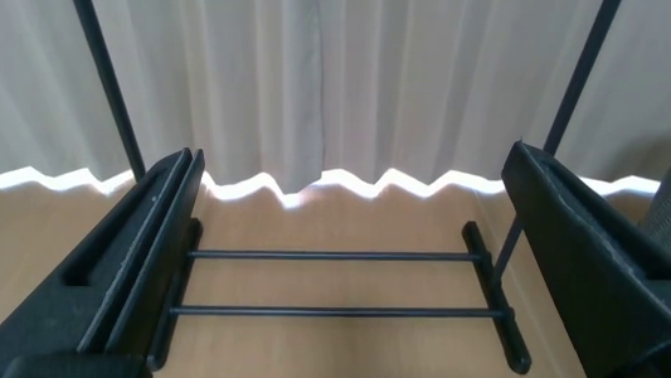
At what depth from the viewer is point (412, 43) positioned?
3.314ft

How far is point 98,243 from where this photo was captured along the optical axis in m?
0.141

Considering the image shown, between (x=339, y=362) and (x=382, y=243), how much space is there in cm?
35.2

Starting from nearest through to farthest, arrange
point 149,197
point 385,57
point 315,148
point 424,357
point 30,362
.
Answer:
point 30,362 → point 149,197 → point 424,357 → point 385,57 → point 315,148

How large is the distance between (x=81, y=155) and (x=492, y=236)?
1193 mm

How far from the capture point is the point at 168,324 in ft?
2.940

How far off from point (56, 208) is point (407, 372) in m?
1.052

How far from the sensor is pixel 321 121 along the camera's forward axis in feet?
3.701

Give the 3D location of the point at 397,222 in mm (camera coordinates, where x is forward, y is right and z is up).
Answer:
(1185, 170, -92)

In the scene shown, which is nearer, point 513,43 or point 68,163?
point 513,43

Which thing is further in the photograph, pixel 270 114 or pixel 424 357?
pixel 270 114

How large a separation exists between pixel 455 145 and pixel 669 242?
1.760 ft

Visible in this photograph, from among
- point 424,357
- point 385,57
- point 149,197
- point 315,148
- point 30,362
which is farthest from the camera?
point 315,148

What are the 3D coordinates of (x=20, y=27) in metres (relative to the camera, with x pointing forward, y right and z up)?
(0.926, -0.739, 0.379)

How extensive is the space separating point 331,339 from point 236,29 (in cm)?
74.1

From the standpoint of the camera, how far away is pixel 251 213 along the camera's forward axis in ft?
3.889

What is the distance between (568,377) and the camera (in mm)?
850

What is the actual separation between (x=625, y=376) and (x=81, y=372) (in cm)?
15.8

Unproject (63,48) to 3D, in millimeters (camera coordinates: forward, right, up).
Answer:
(969, -664, 342)

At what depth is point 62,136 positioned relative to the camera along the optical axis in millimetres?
1133

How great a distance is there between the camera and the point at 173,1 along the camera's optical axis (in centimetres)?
92.4

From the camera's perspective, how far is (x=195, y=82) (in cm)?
105.8

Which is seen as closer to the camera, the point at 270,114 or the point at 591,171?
the point at 270,114
